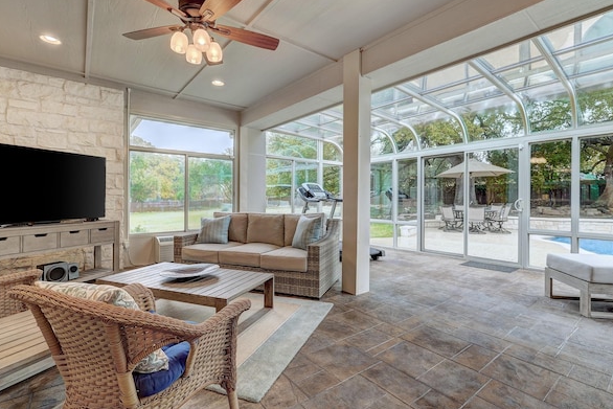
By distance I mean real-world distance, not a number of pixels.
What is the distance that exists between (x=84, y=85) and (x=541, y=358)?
6.09 meters

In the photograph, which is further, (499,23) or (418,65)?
(418,65)

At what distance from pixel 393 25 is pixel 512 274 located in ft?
12.8

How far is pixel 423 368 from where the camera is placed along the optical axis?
196cm

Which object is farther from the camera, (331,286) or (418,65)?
(331,286)

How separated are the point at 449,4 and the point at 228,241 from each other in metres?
3.82

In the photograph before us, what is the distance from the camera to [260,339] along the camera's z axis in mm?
2382

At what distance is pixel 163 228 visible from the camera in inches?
203

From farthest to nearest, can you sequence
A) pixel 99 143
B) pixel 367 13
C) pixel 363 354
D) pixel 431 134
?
pixel 431 134, pixel 99 143, pixel 367 13, pixel 363 354

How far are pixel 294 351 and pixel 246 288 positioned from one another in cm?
64

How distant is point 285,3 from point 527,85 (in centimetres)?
386

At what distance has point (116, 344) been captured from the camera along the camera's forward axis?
3.35ft

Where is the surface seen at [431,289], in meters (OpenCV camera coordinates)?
(1.58, 1.07, 3.62)

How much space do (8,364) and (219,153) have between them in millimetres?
4889

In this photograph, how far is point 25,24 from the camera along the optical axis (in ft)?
9.66

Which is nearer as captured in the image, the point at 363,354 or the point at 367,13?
the point at 363,354

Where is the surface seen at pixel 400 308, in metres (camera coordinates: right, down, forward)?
(0.98, 1.08, 3.00)

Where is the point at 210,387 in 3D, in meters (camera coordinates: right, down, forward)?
(-0.59, 1.14, 1.81)

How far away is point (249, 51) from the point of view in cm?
345

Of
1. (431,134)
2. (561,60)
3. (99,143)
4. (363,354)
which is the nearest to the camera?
(363,354)

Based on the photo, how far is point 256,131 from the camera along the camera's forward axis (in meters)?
6.16

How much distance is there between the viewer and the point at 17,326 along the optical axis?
5.25ft

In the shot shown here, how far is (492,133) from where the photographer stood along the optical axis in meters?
5.09
